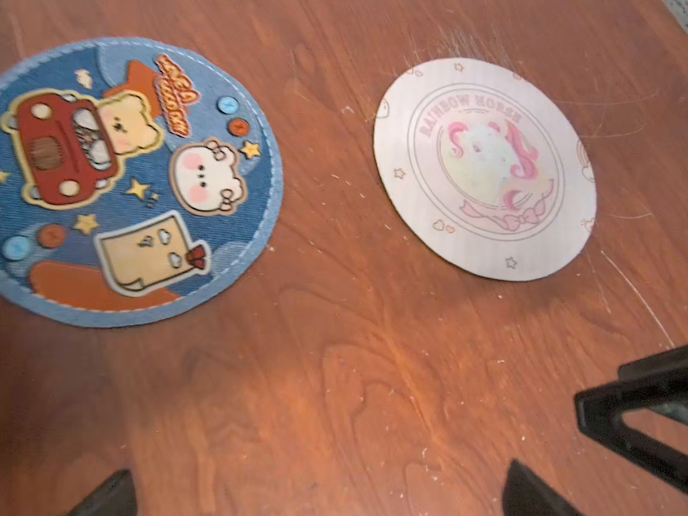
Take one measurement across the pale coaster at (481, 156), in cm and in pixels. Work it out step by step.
Actual size ≈ 17.9 cm
Edges: (407, 71), (563, 266)
Size in pixels = √((563 − 407)² + (266 − 71)²) = 250 px
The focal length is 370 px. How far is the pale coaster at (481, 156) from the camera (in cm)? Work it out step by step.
Distance = focal length × actual size ÷ size in pixels = 370 × 17.9 ÷ 250 = 26.5 cm
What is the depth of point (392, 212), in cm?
25.3
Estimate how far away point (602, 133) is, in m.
0.312
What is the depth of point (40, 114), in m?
0.228
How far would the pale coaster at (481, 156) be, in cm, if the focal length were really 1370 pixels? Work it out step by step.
Distance = focal length × actual size ÷ size in pixels = 1370 × 17.9 ÷ 250 = 98.1 cm
